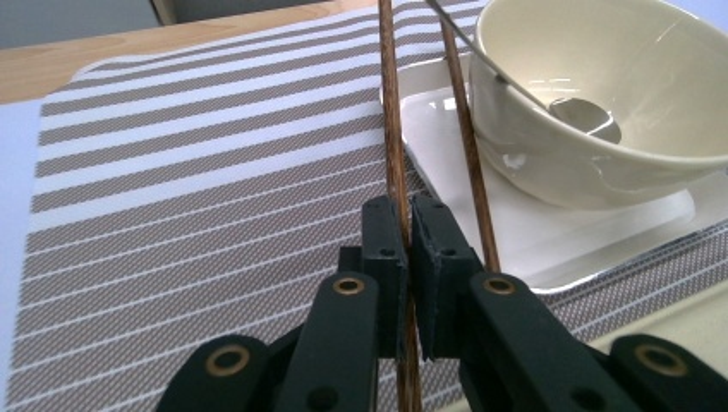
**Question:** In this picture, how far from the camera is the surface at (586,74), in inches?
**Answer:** 8

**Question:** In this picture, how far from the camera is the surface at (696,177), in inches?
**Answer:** 5

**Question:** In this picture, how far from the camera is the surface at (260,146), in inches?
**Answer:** 8

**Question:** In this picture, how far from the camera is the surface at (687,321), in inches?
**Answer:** 6

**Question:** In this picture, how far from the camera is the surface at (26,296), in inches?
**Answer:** 6

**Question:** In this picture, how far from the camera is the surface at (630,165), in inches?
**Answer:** 5

